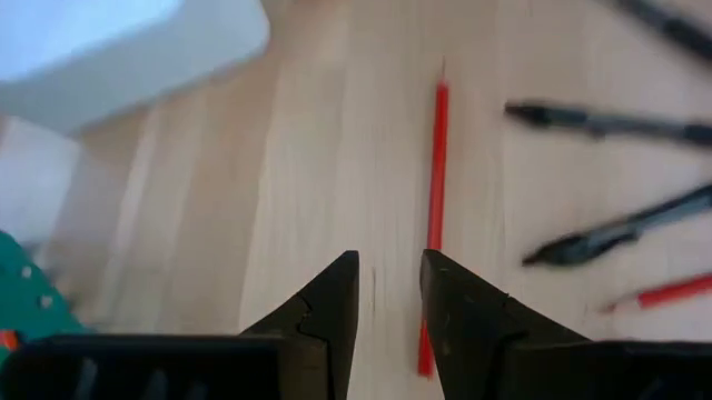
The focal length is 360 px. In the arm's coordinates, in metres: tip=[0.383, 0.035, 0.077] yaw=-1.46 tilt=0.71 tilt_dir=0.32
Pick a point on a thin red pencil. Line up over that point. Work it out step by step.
Thin red pencil: at (438, 185)
Spot straight below the gripper: (407, 293)
Offset right in the image ≈ 0.019 m
Offset up in the image ≈ 0.057 m
Image right, in the arm's axes = (cos(yaw), sin(yaw)) = (cos(-1.46), sin(-1.46)) = (0.111, -0.994)
Image up, in the arm's axes = (-sin(yaw), cos(yaw)) = (0.994, 0.111)
Move = offset right · image right + offset up · image up = 0.019 · (0.111, -0.994) + 0.057 · (0.994, 0.111) = (0.059, -0.013) m
Target = tip + move = (0.383, 0.035) + (0.059, -0.013) = (0.442, 0.022) m
Distance to move = √(0.059² + (-0.013)²) = 0.060 m
Lined up before the move (within 0.02 m)? 0.060 ≥ 0.02, so no
